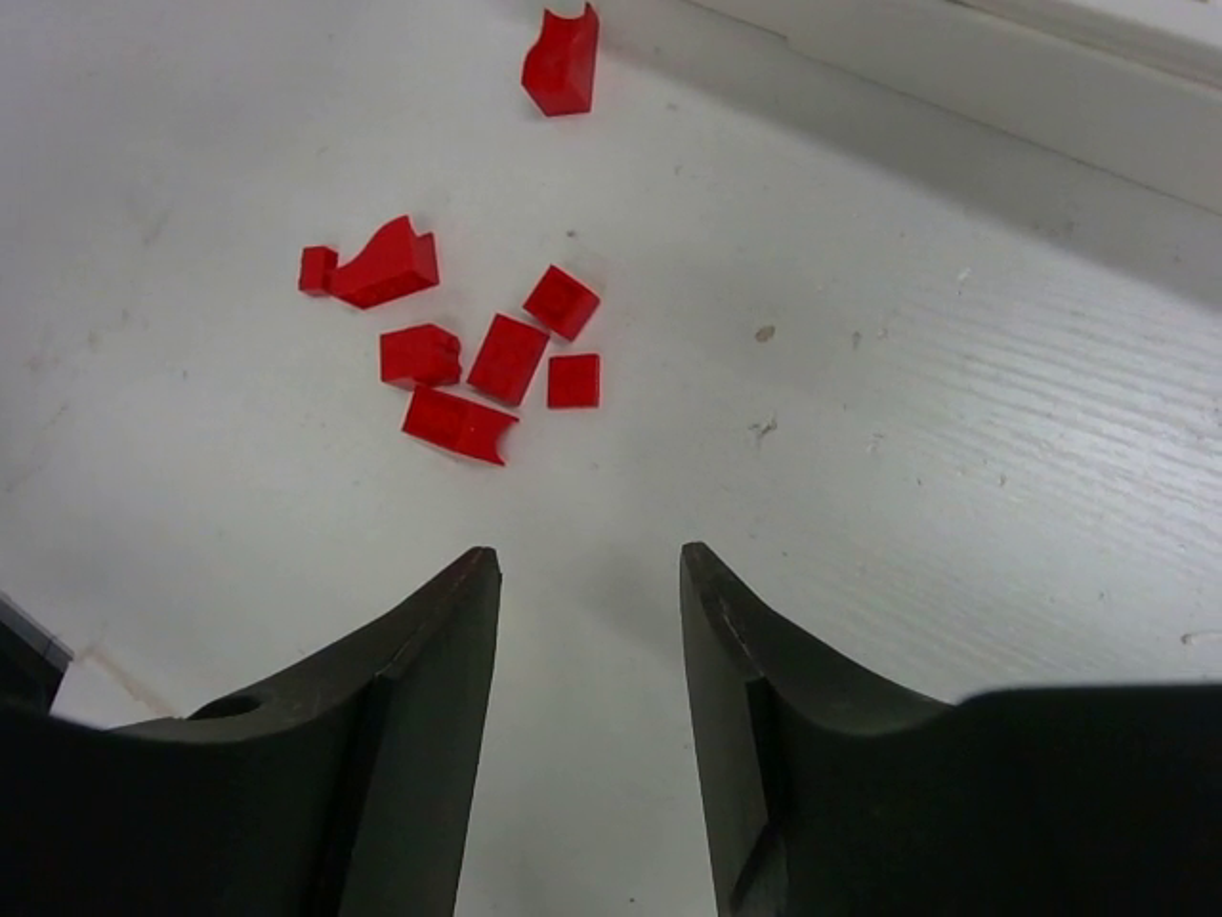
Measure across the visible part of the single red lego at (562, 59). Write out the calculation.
True span ≈ 2.1 cm
Edges: (525, 56), (593, 63)
Span in pixels = √((593 - 525)² + (63 - 56)²) = 68 px
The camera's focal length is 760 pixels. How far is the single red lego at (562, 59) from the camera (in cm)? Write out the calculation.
Depth = focal length × true span / span in pixels = 760 × 2.1 / 68 = 23.5 cm
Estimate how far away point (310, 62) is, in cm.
28.1
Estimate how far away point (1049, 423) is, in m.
0.185
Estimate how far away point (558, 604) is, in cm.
22.3
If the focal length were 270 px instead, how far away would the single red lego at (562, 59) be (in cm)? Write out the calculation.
Depth = focal length × true span / span in pixels = 270 × 2.1 / 68 = 8.3 cm
